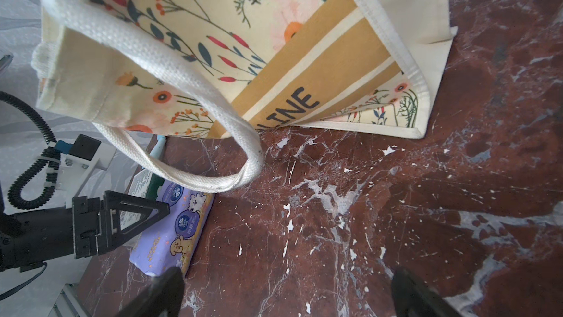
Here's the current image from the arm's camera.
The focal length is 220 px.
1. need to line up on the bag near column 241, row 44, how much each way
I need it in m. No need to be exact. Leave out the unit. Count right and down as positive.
[-0.03, -0.08]
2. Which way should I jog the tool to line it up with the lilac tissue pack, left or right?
left
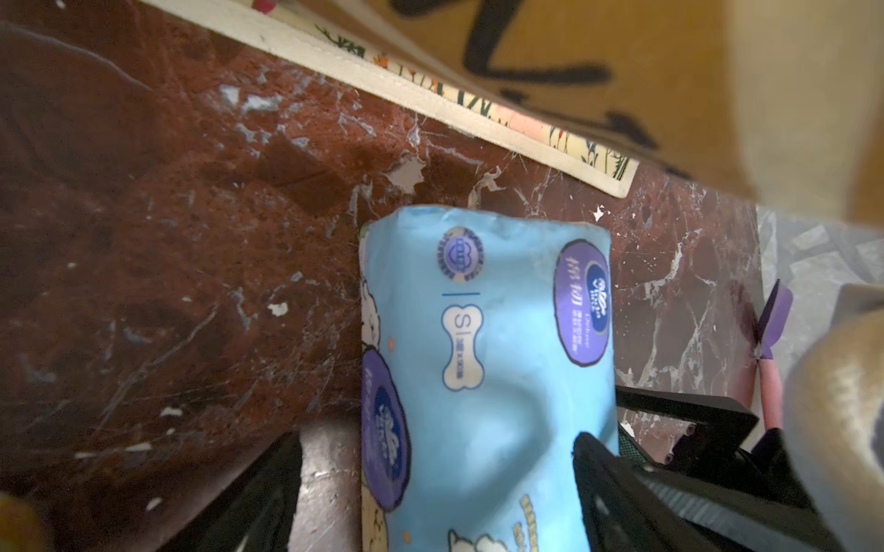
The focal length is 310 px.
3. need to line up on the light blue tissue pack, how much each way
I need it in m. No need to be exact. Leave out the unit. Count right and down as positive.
[+0.01, -0.03]
